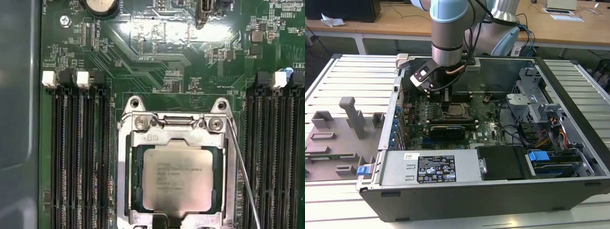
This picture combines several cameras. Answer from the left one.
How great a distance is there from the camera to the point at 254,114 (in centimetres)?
16.3

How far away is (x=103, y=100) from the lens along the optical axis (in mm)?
165

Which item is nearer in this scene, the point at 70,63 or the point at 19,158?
the point at 19,158

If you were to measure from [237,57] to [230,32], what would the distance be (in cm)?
1.7

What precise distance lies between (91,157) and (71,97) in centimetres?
4.1

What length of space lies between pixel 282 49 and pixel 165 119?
0.088 m

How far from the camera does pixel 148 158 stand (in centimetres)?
15.9

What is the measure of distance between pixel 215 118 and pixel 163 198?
0.194 feet

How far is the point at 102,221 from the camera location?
0.541 feet

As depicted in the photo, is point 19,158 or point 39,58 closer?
point 19,158

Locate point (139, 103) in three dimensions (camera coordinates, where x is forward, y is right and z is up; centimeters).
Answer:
(16.7, -0.8, 0.7)

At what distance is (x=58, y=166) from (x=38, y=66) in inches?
2.61

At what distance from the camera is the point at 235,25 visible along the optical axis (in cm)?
16.9

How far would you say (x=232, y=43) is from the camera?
0.169 meters

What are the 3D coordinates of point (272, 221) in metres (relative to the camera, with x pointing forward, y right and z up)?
(0.162, 0.078, -0.069)

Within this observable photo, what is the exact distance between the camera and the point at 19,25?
152mm

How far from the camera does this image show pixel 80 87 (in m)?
0.155

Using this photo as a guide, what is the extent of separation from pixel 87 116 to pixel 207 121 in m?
0.076

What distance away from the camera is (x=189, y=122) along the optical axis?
0.530 ft

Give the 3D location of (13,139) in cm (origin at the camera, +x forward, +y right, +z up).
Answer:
(14.4, -7.8, -1.4)
